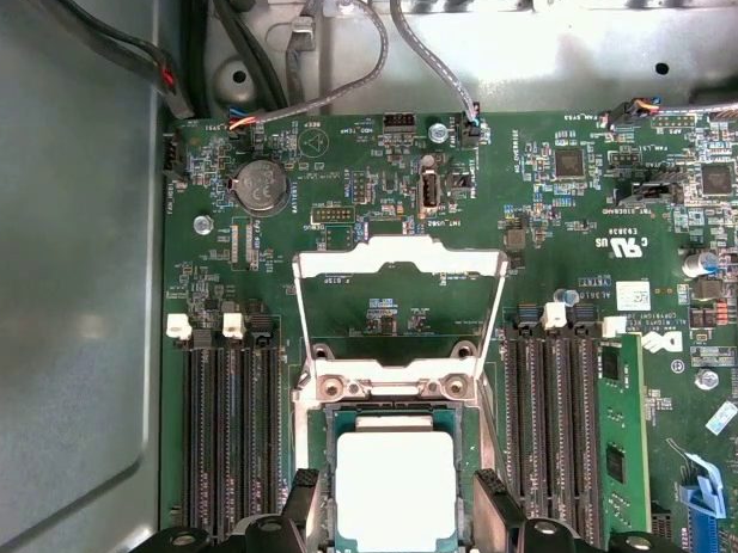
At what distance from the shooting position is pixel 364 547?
16.9 centimetres

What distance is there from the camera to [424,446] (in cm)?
17.1

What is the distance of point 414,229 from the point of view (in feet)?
0.617

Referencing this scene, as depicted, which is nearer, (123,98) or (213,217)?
(123,98)

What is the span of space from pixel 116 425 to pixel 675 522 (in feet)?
0.677

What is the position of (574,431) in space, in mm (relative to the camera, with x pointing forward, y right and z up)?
(176, 77, -58)

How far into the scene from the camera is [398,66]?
8.23 inches

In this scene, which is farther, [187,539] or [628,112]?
[628,112]

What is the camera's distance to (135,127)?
0.174 meters

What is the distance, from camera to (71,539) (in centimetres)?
13.0

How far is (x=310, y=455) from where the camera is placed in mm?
179

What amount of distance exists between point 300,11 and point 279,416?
177 mm

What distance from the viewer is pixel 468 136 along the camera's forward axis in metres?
0.182

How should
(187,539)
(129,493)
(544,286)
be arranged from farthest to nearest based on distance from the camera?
(544,286) > (129,493) > (187,539)

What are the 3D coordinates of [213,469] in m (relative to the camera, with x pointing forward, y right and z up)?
(0.177, -0.059, -0.074)

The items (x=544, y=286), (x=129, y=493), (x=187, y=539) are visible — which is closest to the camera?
(x=187, y=539)

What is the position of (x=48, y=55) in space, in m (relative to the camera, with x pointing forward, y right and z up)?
(0.128, -0.087, 0.060)

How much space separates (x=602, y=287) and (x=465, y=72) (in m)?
0.109

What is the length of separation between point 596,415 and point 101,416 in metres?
0.172

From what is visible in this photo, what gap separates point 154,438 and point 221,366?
3.9cm

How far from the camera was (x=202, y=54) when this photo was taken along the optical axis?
0.213 m

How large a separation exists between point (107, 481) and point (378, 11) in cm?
21.6
